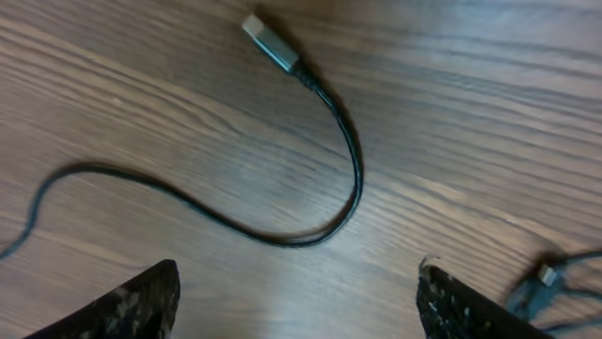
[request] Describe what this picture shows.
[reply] A thin black cable with a metallic connector lies in a curve on a wood-grain surface, with dark gripper fingers at the bottom edge and another bit of dark cable at the lower right.
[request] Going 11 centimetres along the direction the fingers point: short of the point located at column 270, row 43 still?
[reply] No
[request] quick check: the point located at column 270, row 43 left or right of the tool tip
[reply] Left
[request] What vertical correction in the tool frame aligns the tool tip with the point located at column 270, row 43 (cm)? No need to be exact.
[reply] Up 6 centimetres
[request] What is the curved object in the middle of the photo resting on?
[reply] It is resting on a brown surface with a wood grain.
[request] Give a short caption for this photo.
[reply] Black cable on a wooden surface
